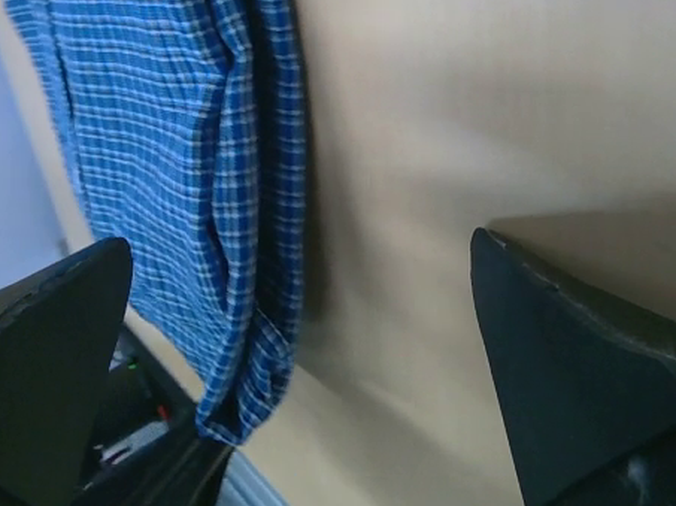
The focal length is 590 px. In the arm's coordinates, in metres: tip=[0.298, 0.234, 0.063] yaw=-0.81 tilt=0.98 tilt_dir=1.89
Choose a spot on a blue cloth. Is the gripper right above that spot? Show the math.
Blue cloth: pixel (149, 9)
Spot straight below the gripper: (418, 193)
Error right in the picture ≈ -0.073 m
Error up in the picture ≈ 0.046 m
Picture right, in the arm's axes = (cos(yaw), sin(yaw)) = (cos(-0.81), sin(-0.81)) = (0.689, -0.724)
Picture up, in the arm's axes = (-sin(yaw), cos(yaw)) = (0.724, 0.689)
Move = error right * picture right + error up * picture up = -0.073 * (0.689, -0.724) + 0.046 * (0.724, 0.689) = (-0.017, 0.085) m
Goal = tip + move = (0.298, 0.234) + (-0.017, 0.085) = (0.281, 0.319) m
Length of the move = sqrt((-0.017)^2 + 0.085^2) = 0.087 m
Lined up (within 0.02 m)? 0.087 >= 0.02, so no
